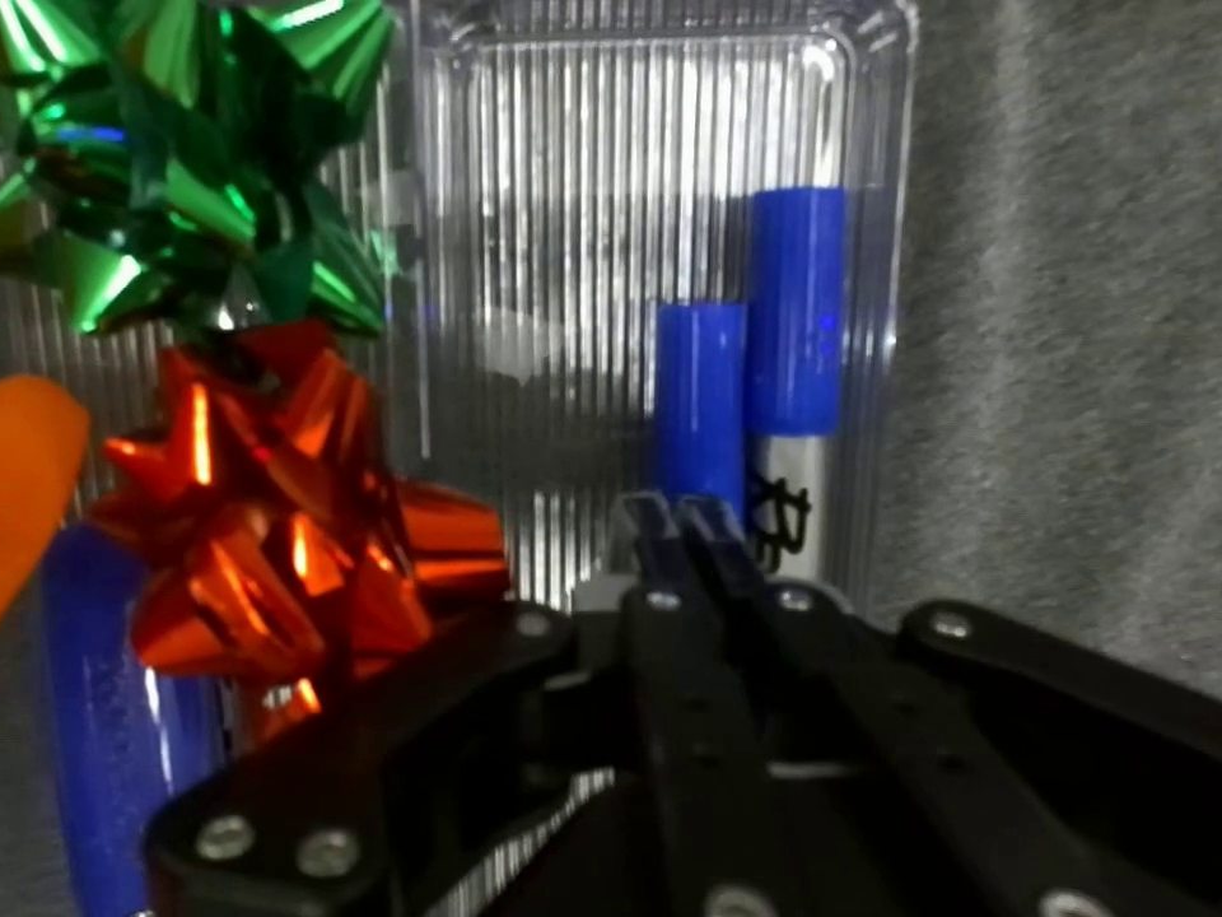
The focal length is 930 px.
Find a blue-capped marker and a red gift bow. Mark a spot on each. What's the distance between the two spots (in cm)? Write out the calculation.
Blue-capped marker: pixel (699, 383), depth ~ 17.0 cm
Red gift bow: pixel (280, 510), depth ~ 12.0 cm
Gap in the image plane ~ 6.7 cm
Depth gap = 17.0 - 12.0 = 5.0 cm
Distance = sqrt(gap in the image plane**2 + depth gap**2) = sqrt(6.7**2 + 5.0**2) = 8.4 cm
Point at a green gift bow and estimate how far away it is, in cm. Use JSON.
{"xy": [180, 166], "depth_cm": 11.3}
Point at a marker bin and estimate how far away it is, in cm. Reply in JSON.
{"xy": [573, 166], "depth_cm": 18.0}
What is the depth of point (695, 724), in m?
0.094
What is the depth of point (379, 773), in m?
0.093
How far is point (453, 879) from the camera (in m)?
0.107
